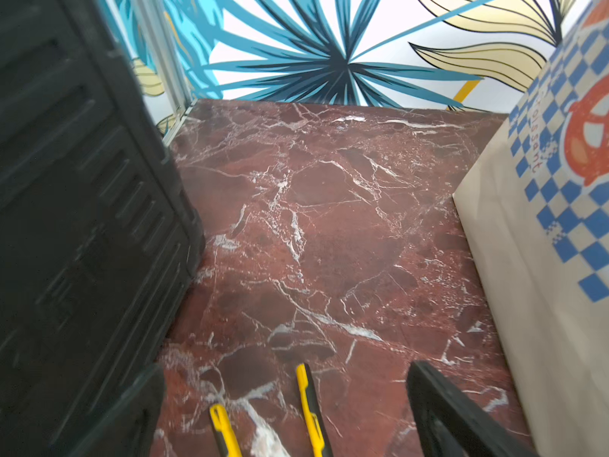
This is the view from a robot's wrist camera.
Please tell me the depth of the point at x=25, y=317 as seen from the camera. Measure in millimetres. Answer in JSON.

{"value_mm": 101}

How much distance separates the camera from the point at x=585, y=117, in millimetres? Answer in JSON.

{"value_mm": 160}

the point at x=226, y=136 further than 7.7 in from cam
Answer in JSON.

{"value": true}

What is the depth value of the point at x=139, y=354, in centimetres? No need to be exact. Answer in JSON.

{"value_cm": 18}

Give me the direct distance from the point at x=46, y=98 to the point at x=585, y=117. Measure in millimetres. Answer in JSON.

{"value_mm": 274}

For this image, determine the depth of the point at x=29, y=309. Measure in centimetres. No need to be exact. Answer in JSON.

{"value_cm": 10}

